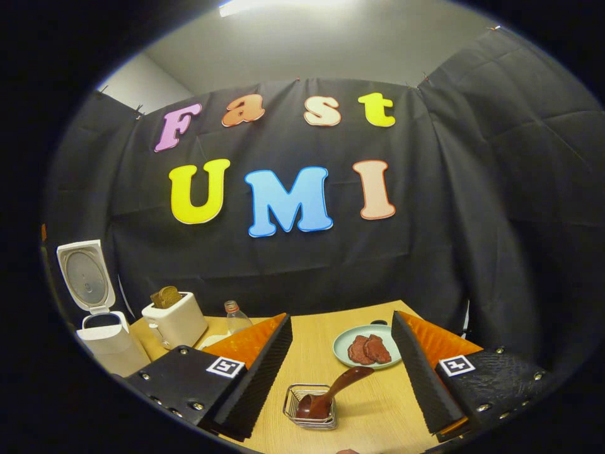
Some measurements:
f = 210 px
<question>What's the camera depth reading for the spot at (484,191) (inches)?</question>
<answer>23.2 in</answer>
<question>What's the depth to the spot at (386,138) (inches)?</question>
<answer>34.0 in</answer>
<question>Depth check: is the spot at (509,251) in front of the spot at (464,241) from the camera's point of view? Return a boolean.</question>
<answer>true</answer>
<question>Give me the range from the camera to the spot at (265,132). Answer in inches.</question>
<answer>34.7 in</answer>
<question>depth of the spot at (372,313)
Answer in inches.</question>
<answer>24.6 in</answer>
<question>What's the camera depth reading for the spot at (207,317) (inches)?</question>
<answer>28.5 in</answer>
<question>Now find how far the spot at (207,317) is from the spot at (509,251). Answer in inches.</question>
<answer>50.3 in</answer>
